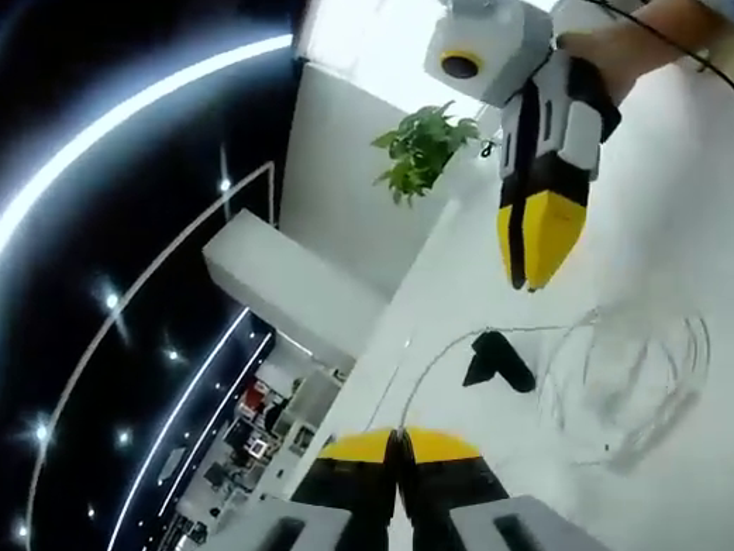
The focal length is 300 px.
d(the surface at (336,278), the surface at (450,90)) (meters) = 1.82
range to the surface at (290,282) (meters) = 2.54
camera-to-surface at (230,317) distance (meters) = 3.68
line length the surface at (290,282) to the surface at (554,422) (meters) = 2.54
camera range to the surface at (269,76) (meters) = 1.96
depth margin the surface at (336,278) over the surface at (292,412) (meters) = 0.79
